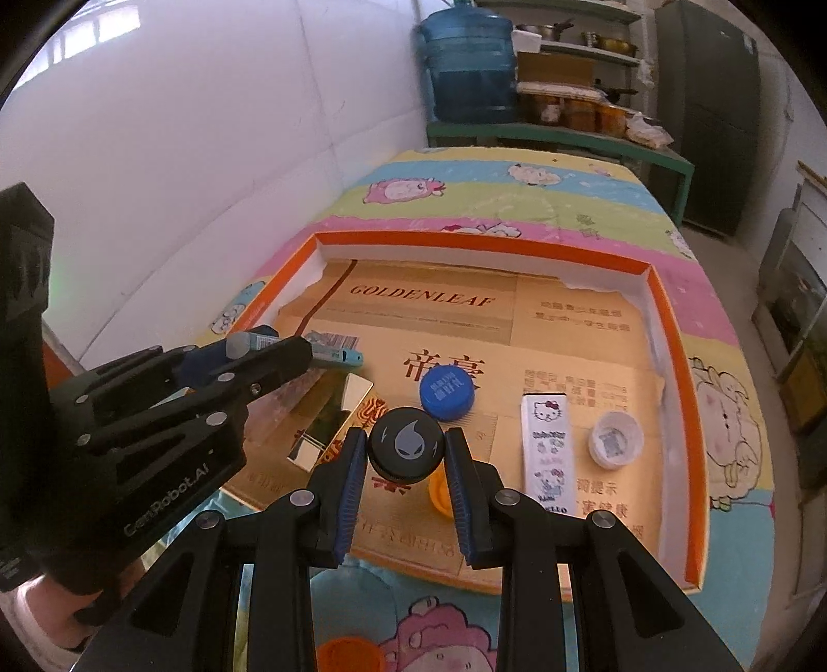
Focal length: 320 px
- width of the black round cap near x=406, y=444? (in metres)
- The black round cap near x=406, y=444 has a width of 0.028 metres.
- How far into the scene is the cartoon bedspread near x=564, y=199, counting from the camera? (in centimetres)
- Looking through the camera, the cartoon bedspread near x=564, y=199 is about 34.4 centimetres away.
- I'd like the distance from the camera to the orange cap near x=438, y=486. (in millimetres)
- The orange cap near x=438, y=486 has a depth from the camera of 142 millimetres.
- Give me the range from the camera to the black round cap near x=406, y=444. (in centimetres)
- The distance from the camera to the black round cap near x=406, y=444 is 11.5 centimetres.
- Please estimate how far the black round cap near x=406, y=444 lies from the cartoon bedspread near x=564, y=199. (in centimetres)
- The estimated distance from the cartoon bedspread near x=564, y=199 to the black round cap near x=406, y=444 is 38.6 centimetres.
